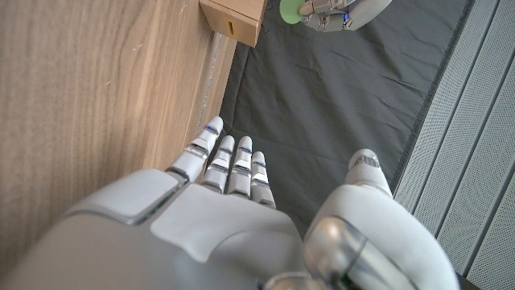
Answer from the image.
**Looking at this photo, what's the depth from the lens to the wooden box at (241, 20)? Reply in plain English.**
Looks like 0.273 m.

